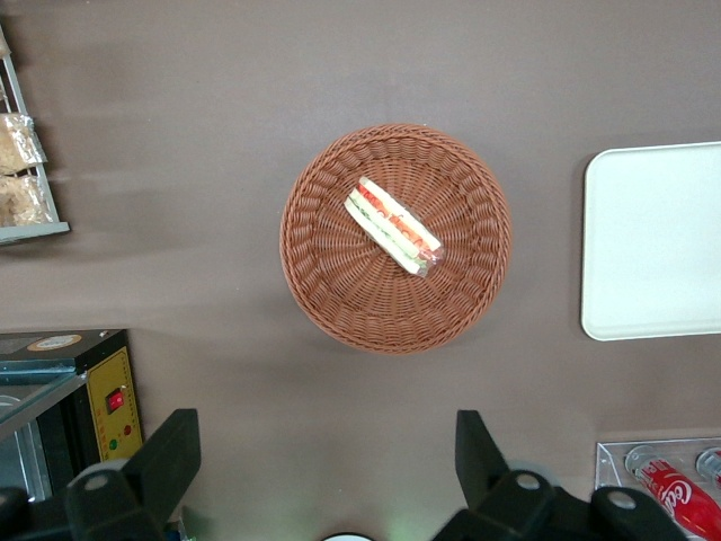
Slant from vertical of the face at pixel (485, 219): 32°
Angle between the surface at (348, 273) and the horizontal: 0°
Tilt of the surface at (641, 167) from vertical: 89°
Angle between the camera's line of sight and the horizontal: 80°
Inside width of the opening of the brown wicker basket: 27.6 cm
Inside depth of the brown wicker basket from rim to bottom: 4.6 cm
